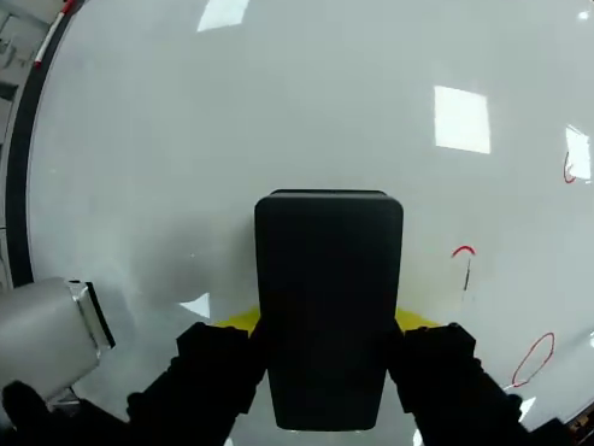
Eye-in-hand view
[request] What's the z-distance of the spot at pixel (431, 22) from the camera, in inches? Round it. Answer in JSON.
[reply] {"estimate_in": 4}
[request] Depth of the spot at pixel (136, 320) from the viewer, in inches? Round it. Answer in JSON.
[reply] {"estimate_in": 6}
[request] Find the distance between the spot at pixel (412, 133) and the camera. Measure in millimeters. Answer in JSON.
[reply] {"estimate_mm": 109}
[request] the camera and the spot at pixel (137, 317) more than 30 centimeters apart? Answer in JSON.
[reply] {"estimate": false}
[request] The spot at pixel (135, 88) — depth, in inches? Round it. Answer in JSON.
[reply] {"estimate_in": 5}
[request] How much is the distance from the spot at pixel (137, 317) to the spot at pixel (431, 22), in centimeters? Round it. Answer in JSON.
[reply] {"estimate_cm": 27}
